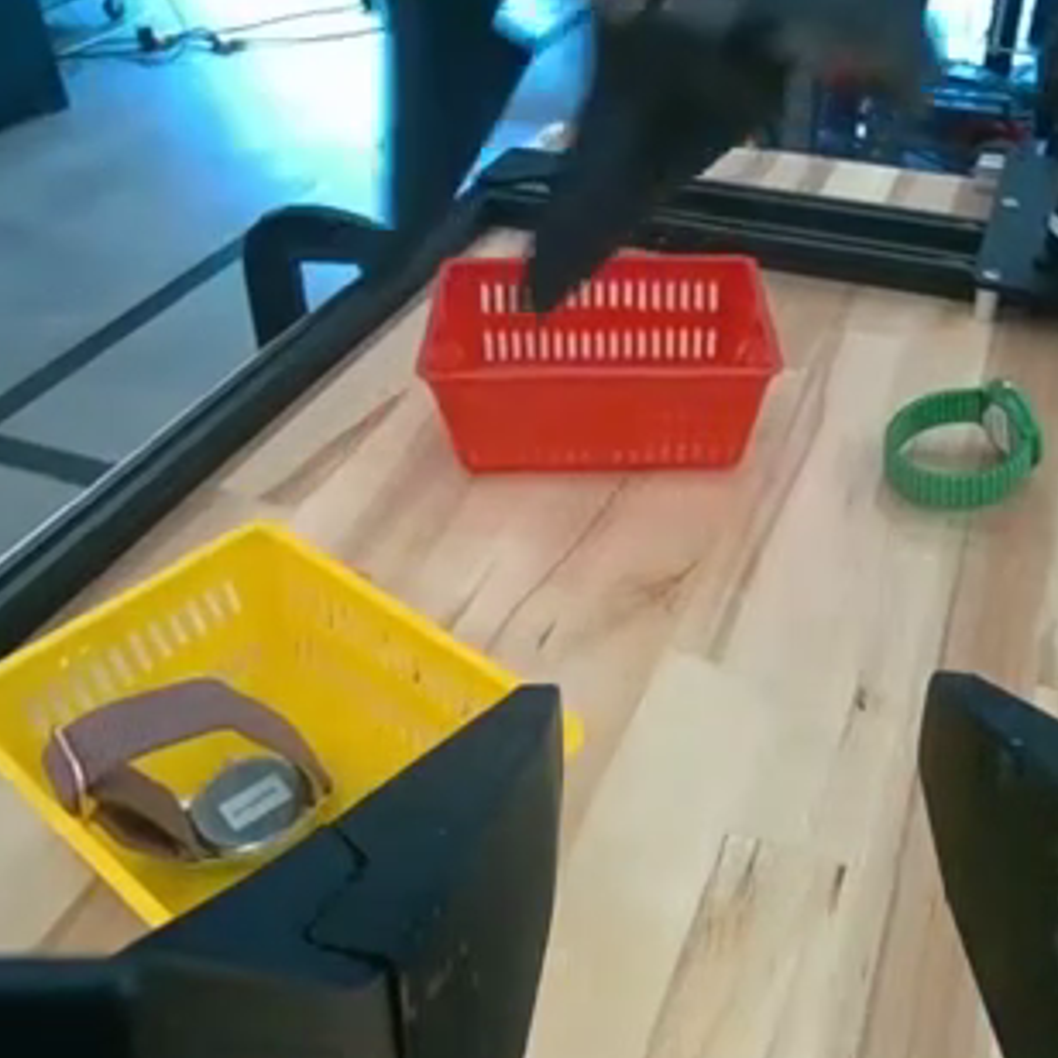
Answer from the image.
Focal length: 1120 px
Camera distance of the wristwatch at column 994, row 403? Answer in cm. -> around 50.3 cm
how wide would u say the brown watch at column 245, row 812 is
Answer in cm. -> around 6.6 cm
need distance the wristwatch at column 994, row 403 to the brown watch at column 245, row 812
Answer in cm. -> around 35.6 cm
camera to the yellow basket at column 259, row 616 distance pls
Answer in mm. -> around 386 mm
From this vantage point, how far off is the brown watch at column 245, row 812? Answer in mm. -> around 324 mm
